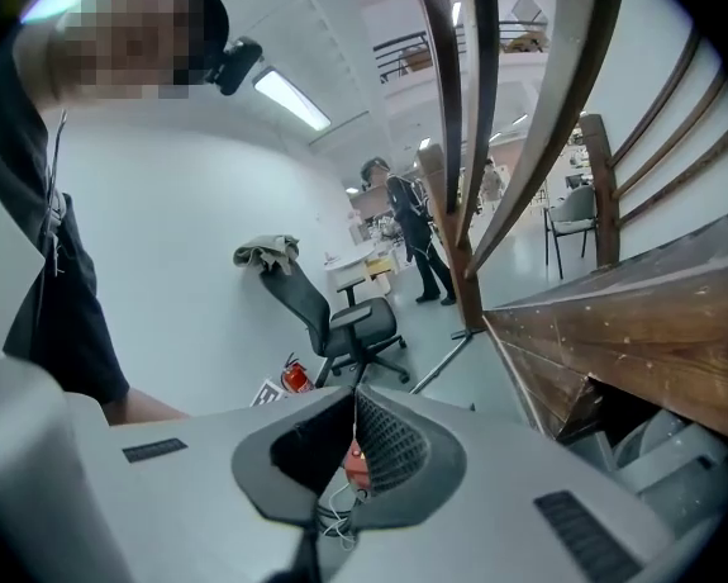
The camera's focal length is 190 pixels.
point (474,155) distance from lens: 0.43 meters
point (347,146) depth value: 3.35 meters
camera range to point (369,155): 3.70 meters
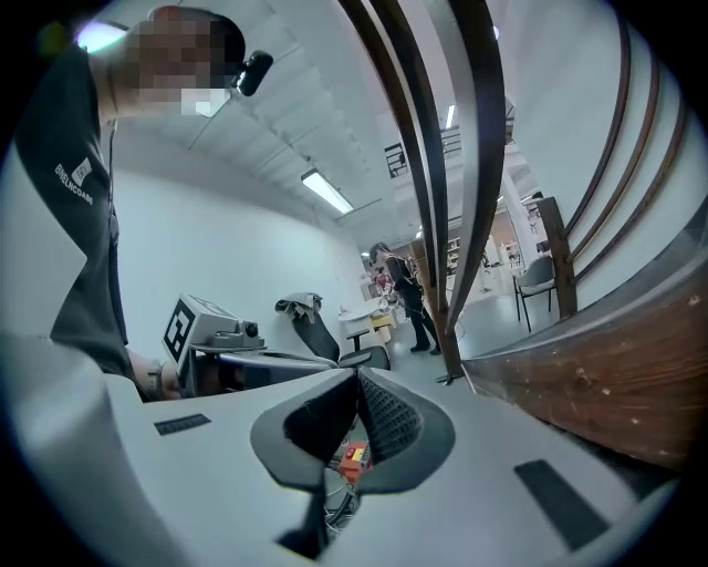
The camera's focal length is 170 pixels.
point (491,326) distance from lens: 1.87 meters
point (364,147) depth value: 1.55 meters
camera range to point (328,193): 1.91 meters
